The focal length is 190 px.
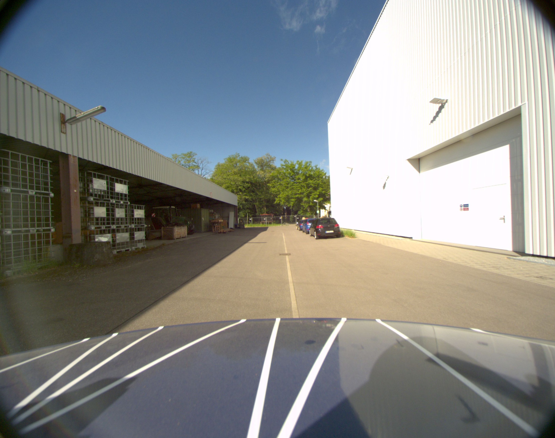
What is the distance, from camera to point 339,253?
8778mm

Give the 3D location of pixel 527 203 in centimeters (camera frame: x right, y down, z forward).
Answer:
(696, -50, 546)

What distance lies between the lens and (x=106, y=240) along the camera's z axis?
8.22 meters

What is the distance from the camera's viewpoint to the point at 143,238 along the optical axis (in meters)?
10.3

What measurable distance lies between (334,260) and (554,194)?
585cm

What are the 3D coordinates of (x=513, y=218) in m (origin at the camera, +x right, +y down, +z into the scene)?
(7.64, -0.09, 6.35)

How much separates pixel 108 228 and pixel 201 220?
1435 centimetres

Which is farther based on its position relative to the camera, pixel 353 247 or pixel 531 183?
pixel 353 247

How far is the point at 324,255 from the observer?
8712 millimetres

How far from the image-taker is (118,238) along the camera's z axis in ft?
29.0

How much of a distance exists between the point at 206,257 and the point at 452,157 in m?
11.6

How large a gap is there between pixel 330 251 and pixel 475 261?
500 cm

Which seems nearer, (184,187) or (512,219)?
(512,219)

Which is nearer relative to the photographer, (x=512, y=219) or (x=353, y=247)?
(x=512, y=219)

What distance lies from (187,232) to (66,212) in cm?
992

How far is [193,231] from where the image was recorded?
20.1 metres

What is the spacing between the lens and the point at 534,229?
5314 millimetres

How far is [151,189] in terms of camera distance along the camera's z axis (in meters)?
20.7

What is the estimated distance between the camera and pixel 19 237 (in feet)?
20.5

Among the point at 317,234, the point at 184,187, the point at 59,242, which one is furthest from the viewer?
the point at 184,187

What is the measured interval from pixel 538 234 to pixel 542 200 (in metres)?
0.90

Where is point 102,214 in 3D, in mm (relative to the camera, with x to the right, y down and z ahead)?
(-7281, -283, 8080)

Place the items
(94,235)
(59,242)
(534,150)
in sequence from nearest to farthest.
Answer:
(534,150), (59,242), (94,235)
